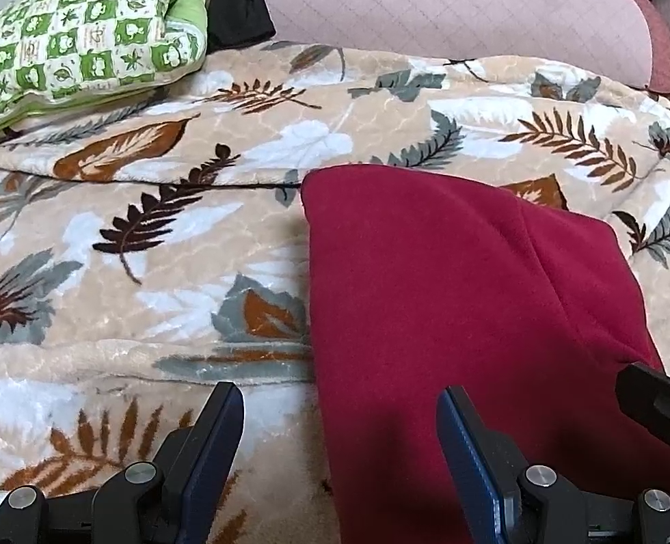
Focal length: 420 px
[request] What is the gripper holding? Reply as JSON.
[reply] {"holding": null}
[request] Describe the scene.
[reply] A dark red piece of fabric, apparently a folded garment, lies on a beige blanket printed with brown, grey and white leaves. A green and white checked cushion is at the top left, next to something black, and a pink quilted surface runs along the back. Black gripper fingers are visible along the bottom and right edges.
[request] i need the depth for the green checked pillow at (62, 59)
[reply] 38.7 cm
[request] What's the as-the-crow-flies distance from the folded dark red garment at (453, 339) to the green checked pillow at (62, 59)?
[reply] 52.5 cm
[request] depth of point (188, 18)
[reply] 48.1 cm
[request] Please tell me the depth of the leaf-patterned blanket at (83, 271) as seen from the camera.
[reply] 28.7 cm
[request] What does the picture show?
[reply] Black gripper fingers in front of a folded dark red cloth on a leaf-patterned blanket.
